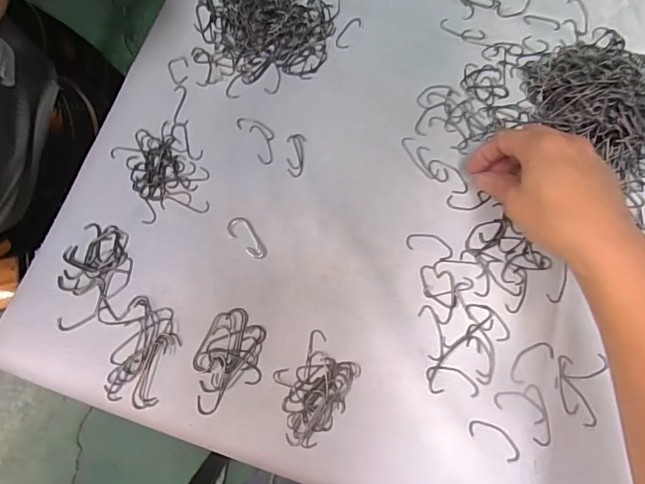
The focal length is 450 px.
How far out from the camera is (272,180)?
0.360 meters

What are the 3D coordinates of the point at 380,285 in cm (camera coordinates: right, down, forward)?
(4.4, 3.3, 34.1)

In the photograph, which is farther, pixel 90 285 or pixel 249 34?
pixel 249 34

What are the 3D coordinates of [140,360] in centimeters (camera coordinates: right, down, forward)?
(-13.0, 8.5, 32.1)

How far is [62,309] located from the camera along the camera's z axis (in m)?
0.329

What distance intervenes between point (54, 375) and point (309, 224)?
21.2 cm

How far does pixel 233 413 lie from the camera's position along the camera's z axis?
315mm

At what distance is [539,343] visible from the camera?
336 mm

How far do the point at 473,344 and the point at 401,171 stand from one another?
0.146m

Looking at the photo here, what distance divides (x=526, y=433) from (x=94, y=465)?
102.4 centimetres

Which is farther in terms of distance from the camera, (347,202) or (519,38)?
(519,38)

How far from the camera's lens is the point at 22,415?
1.033 m

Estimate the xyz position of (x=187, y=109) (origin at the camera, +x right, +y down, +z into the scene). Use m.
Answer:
(-0.113, -0.111, 0.376)

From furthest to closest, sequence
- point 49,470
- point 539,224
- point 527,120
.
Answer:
point 49,470
point 527,120
point 539,224

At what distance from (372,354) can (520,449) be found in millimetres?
122

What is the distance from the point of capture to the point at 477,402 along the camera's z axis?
0.323 m

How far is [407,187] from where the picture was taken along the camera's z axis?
364 millimetres

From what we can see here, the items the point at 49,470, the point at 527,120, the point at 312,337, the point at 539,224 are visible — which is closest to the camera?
the point at 539,224

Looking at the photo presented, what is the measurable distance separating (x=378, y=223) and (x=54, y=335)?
9.97 inches

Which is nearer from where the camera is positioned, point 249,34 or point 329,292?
point 329,292

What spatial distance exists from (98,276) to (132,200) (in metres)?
0.063

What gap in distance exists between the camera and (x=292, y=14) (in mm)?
397

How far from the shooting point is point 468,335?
0.336 metres
